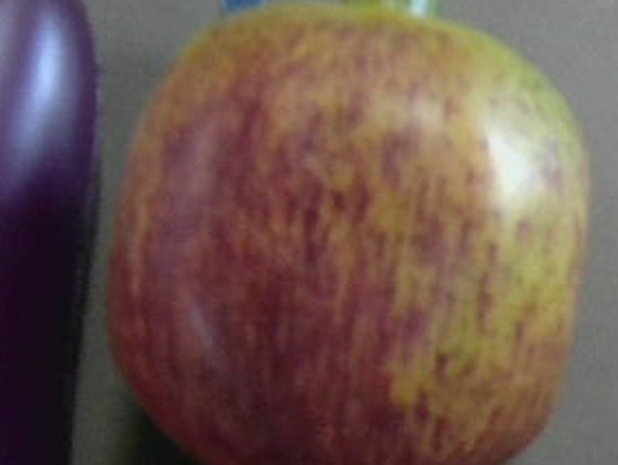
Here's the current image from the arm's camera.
viewer distance to the spot at x=402, y=18 = 141 mm.
the spot at x=208, y=7 depth estimate = 217 mm.
the spot at x=252, y=81 z distance from camera = 133 mm.
depth at the spot at x=322, y=239 = 127 mm.
